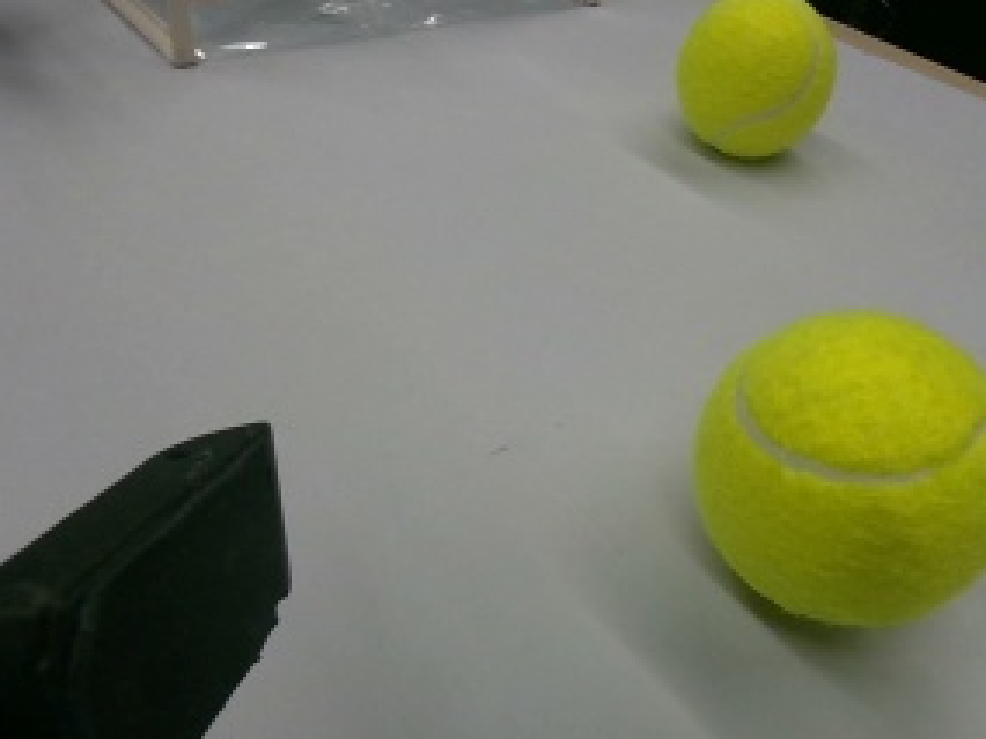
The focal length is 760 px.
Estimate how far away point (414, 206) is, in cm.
27.8
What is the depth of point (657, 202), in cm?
29.8
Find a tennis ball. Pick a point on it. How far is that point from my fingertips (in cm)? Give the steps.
Where the fingertips would meet: at (645, 449), depth ≈ 11.2 cm
Tennis ball: at (859, 449), depth ≈ 13.3 cm
Ahead = object depth - fingertip depth = 13.3 - 11.2 = 2.1 cm
Right of the fingertips ≈ 4.0 cm
Down from the fingertips ≈ 0.1 cm
Distance = √(ahead² + right² + down²) = √(2.1² + 4.0² + 0.1²) = 4.5 cm
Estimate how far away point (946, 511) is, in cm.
13.2
